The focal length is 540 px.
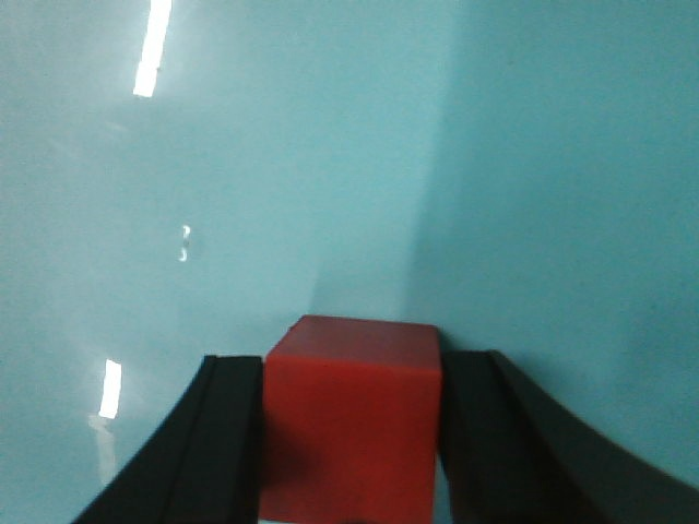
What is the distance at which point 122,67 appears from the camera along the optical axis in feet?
0.505

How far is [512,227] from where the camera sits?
139 mm

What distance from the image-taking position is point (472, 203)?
0.460ft

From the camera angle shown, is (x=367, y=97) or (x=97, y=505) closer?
(x=97, y=505)

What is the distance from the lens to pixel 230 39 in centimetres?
14.8

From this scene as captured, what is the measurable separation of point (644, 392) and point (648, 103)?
71 millimetres

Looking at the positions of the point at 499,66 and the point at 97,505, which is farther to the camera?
the point at 499,66

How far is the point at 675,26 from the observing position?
12.9 centimetres

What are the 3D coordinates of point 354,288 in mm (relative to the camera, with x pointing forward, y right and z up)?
(147, 2, -12)

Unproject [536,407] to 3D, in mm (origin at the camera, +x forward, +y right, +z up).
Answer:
(90, 31, -27)

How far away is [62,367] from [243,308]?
0.197ft

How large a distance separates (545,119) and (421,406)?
7.9 cm

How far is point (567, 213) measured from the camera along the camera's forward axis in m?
0.136

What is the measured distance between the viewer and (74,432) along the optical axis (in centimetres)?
16.4

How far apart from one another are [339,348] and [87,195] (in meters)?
0.094

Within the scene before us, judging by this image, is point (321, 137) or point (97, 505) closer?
point (97, 505)

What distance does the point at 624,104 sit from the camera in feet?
0.433
